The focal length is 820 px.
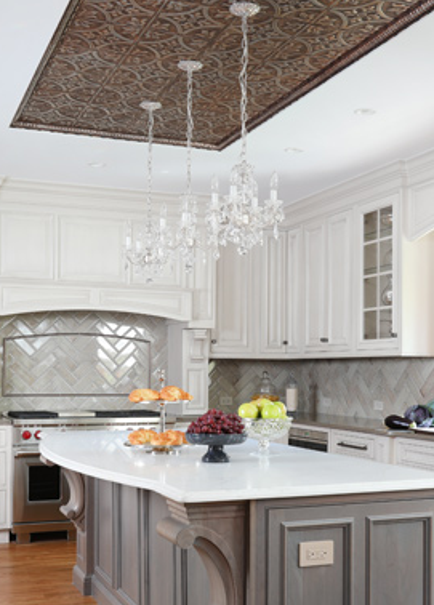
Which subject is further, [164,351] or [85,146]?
[164,351]

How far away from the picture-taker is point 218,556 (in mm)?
2418

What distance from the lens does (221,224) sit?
12.0 ft

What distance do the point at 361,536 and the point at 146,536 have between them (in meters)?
1.21

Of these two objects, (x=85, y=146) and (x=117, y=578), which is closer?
(x=117, y=578)

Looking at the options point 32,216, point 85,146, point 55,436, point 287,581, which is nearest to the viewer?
point 287,581

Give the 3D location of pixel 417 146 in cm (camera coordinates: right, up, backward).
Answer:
(122, 95, -503)

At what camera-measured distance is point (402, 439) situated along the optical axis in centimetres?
479

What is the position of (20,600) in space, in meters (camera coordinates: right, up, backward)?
(-1.05, -1.59, -4.27)

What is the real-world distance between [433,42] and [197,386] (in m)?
3.70

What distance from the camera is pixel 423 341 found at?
17.6ft

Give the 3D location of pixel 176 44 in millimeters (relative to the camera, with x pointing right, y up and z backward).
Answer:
(-175, 1136, -3684)

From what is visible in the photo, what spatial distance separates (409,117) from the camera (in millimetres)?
4481

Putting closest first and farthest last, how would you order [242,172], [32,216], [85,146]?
[242,172], [85,146], [32,216]

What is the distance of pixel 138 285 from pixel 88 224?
597 millimetres

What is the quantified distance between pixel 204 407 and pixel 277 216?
3.26 metres

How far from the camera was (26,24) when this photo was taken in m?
3.43

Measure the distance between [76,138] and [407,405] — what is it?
9.37ft

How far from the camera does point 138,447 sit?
11.8 feet

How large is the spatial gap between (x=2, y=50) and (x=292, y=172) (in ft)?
8.29

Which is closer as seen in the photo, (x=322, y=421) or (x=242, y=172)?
(x=242, y=172)

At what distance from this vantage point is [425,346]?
17.6 ft

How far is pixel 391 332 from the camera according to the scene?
539 centimetres
